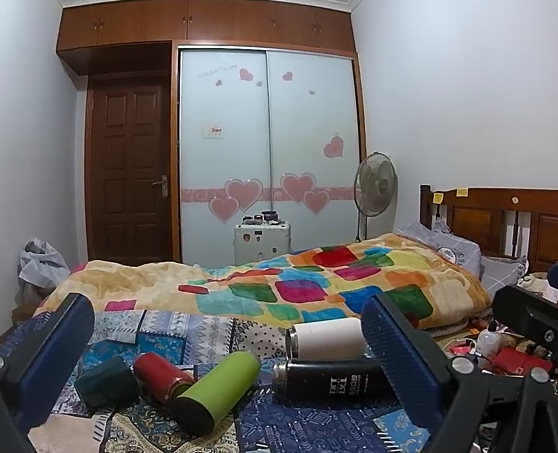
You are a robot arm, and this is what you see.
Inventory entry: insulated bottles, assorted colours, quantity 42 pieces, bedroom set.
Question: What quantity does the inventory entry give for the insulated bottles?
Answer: 42 pieces

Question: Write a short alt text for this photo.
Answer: Gripper fingers facing a row of cylindrical containers on a patterned cloth in a bedroom.

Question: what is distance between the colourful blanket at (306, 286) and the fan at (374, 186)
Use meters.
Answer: about 1.2 metres

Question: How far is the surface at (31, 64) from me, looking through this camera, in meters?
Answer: about 1.5 metres

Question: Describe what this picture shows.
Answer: A bedroom seen past dark gripper fingers, with several bottle-like cylinders lying on a patterned cloth in front of a bed with a colourful cover, and a fan and a heart-decorated sliding wardrobe behind.

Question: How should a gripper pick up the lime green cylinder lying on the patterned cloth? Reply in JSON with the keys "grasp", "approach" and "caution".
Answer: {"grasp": "close the fingers across the round body near its middle", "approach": "come in from above with the fingers on either side of the cylinder", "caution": "it may roll, and a red cylinder lies close beside it"}

